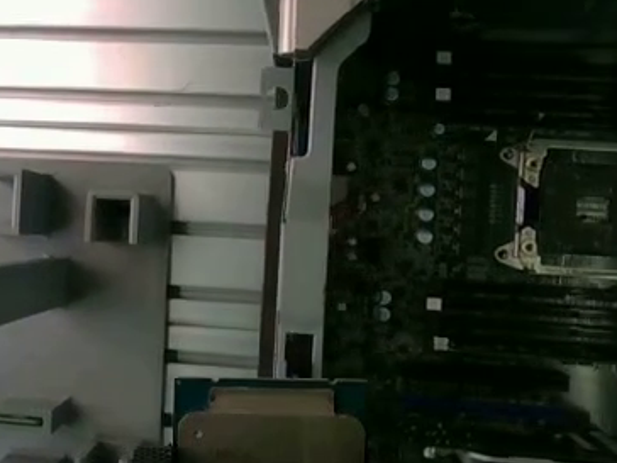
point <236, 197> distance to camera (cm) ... 41.3
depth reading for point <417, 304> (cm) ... 39.0
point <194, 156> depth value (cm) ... 41.2
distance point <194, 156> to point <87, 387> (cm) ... 15.7
